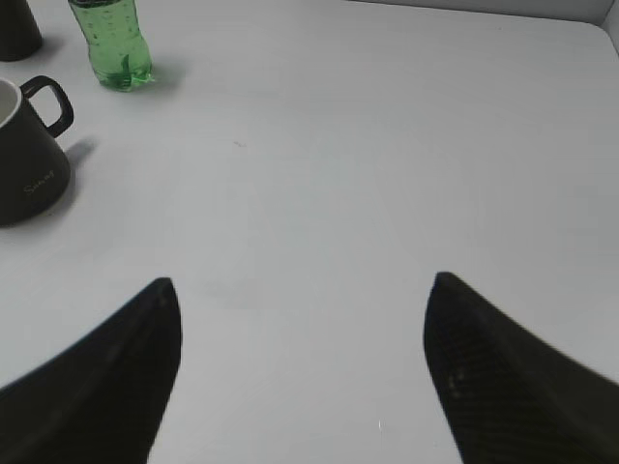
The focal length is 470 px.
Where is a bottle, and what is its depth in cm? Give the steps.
Pixel: (119, 53)
Edge pixels: (89, 48), (140, 31)
Size in the image = sqrt((140 - 89)^2 + (48 - 31)^2) = 54 px
True size ≈ 5.0 cm
Depth = focal length * true size / size in the image = 470 * 5.0 / 54 = 43.5 cm
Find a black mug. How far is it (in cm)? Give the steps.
Pixel: (35, 169)
Edge pixels: (36, 76), (36, 214)
Size in the image = 214 - 76 = 138 px
True size ≈ 11.6 cm
Depth = focal length * true size / size in the image = 470 * 11.6 / 138 = 39.5 cm
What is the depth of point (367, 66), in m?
0.540
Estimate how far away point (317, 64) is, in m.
0.540
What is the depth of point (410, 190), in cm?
42.3
